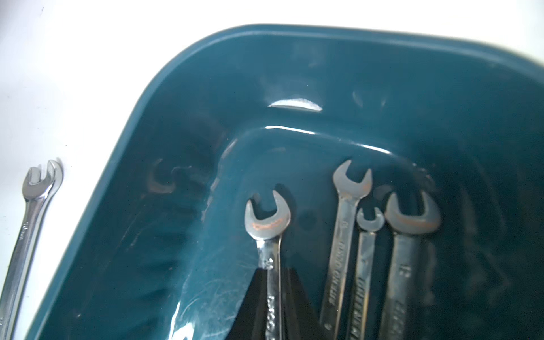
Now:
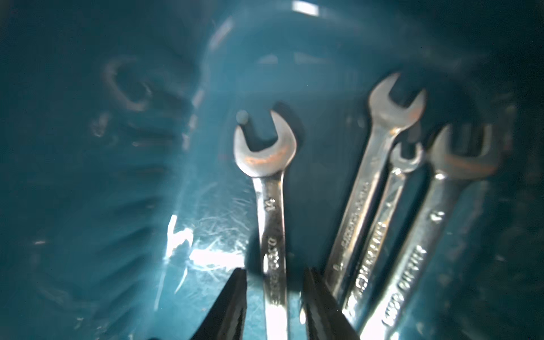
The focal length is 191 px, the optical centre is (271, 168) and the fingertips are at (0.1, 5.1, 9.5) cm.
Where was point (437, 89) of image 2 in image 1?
[379, 168]
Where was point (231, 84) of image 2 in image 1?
[238, 174]
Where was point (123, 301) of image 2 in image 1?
out of view
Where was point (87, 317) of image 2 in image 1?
out of view
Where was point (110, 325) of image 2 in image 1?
out of view
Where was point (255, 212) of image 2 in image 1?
[254, 272]
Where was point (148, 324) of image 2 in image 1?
out of view
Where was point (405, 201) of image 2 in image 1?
[376, 256]
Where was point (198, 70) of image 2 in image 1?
[215, 167]
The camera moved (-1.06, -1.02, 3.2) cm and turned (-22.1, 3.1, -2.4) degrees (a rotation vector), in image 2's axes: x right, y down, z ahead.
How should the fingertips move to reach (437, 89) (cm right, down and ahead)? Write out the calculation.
In image 1: (379, 168)
Lens distortion: small
With the camera's turn undone = (379, 168) rotated by (22.1, -3.1, 2.4) degrees = (374, 96)
Disparity in x = 374 − 437 = -63 px
Pixels from centre = 374 − 271 = 103 px
Depth = (focal length × move right − pixels from centre × move ahead) / disparity = (191 × (-1.06) − 103 × 3.2) / (-63) = (-202.46 − 329.6) / (-63) = -532.06 / (-63) = 8.4 cm
Right of the camera ≈ 7.4 cm
Down from the camera ≈ -3.3 cm
Offset = (right, down, depth) − fingertips = (7.4, -3.3, 8.4) − (0.1, 5.1, 9.5) = (7.3, -8.4, -1.1) cm
Between the fingers? no
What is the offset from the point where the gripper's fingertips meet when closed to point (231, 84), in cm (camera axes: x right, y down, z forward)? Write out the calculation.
In image 1: (238, 174)
Lens distortion: small, but non-square pixels can throw off triangulation
Estimated depth ≈ 9.0 cm
Right of the camera ≈ -1.9 cm
Down from the camera ≈ -3.7 cm
Offset = (right, down, depth) − fingertips = (-1.9, -3.7, 9.0) − (0.1, 5.1, 9.5) = (-2.0, -8.8, -0.5) cm
Between the fingers? no
